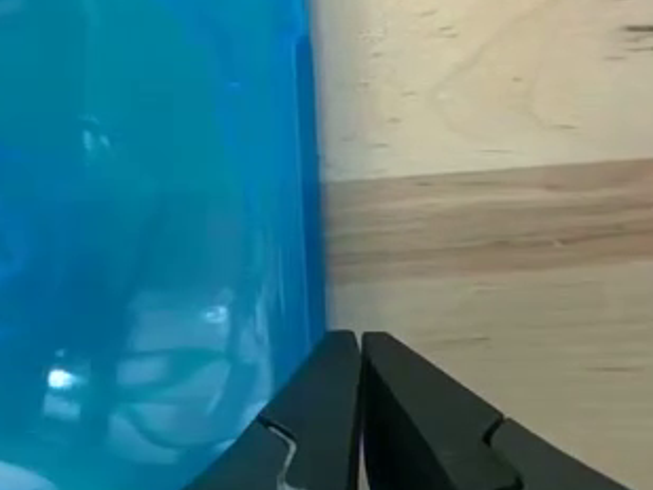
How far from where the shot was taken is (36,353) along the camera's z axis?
0.452 feet

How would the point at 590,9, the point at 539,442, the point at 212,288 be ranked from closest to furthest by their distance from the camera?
1. the point at 539,442
2. the point at 590,9
3. the point at 212,288

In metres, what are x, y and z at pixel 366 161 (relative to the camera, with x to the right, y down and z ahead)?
(0.007, -0.014, 0.118)

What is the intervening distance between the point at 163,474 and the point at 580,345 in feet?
0.26

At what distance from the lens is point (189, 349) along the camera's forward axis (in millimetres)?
127

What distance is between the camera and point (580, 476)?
6.4cm

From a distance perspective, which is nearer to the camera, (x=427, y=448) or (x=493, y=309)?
(x=427, y=448)

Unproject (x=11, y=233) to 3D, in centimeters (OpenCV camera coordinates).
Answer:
(-6.5, -0.2, 14.0)

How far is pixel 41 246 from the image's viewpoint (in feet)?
0.45

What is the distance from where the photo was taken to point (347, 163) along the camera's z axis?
119 mm

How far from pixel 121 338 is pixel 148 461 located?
0.078ft

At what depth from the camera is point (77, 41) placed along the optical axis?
13.6 cm

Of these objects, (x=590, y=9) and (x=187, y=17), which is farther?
(x=187, y=17)

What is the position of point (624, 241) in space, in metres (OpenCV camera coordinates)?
(0.044, 0.000, 0.102)

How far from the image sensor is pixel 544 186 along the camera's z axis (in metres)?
0.11

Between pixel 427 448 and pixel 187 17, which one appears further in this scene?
pixel 187 17

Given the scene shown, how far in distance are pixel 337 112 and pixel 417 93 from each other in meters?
0.01

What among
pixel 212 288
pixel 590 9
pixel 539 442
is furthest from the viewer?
pixel 212 288

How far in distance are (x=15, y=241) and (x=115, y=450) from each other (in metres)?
0.05

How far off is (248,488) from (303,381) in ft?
0.09

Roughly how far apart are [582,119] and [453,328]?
0.04 m

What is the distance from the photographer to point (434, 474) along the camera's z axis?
69 millimetres

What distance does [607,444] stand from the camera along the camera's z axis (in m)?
0.10
